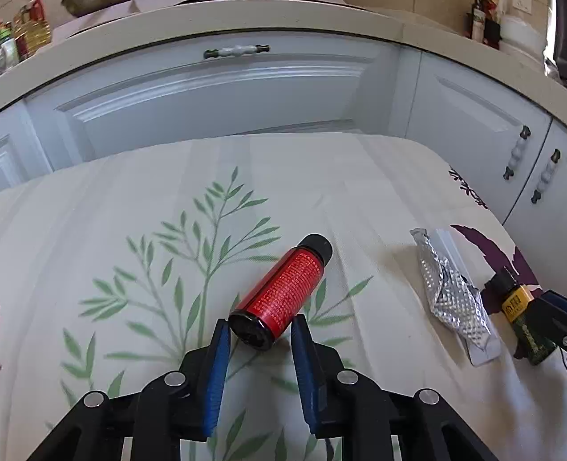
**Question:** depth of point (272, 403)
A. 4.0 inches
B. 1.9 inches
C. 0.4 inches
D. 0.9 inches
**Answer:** A.

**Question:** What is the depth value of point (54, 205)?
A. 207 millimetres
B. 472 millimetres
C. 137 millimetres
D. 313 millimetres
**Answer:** A.

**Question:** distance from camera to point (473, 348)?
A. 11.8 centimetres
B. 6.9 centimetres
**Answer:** A.

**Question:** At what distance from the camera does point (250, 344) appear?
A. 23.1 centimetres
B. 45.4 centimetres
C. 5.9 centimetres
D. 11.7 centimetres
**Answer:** D.

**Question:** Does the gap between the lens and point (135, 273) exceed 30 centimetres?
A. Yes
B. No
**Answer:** B.

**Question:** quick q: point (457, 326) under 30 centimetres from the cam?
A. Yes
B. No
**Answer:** A.

